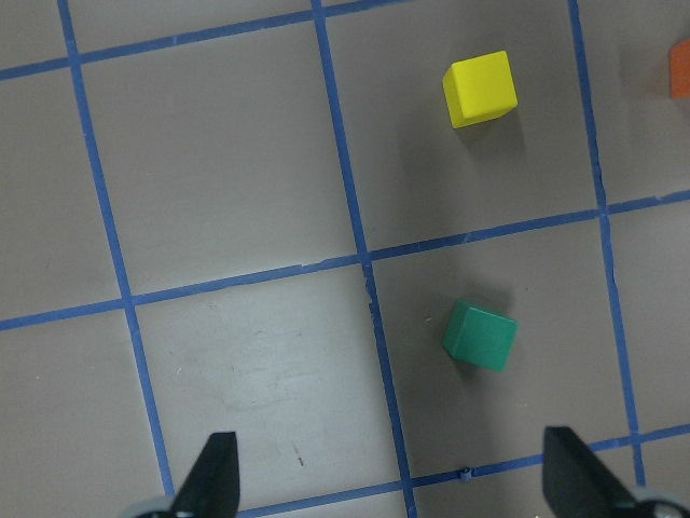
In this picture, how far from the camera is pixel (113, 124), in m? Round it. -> 0.48 m.
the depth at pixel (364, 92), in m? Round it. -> 0.48 m.
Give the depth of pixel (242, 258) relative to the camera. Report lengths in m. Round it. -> 0.49 m.
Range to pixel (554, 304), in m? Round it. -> 0.50 m.
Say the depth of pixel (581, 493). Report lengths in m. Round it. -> 0.12 m.
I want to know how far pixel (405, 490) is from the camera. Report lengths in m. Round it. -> 0.51 m.
